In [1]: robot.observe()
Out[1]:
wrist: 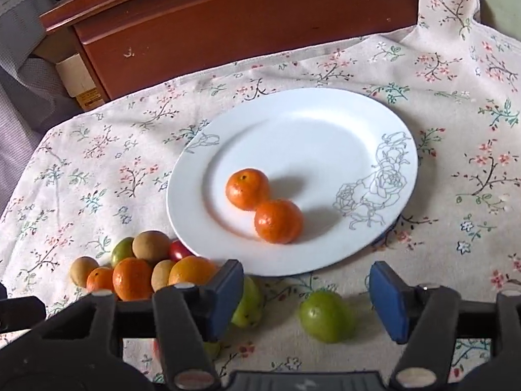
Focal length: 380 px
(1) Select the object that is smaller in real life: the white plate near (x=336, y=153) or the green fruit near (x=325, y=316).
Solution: green fruit
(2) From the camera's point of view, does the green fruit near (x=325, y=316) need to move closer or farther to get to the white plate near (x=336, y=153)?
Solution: farther
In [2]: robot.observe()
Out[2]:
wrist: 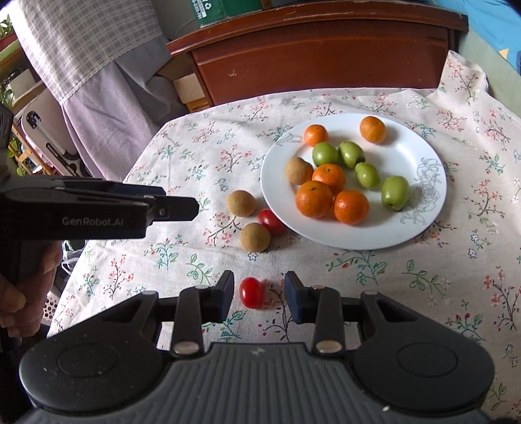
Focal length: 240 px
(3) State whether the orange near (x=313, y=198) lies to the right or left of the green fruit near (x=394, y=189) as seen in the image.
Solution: left
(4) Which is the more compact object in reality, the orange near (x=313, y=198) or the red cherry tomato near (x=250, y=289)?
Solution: red cherry tomato
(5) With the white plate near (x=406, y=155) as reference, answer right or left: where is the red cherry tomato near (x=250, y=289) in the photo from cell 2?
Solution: left
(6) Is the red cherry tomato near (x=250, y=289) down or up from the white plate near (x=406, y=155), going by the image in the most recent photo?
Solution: down
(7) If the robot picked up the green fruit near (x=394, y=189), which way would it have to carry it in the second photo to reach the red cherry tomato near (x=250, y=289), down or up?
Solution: down
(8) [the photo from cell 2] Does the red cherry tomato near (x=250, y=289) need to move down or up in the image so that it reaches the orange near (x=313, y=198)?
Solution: up
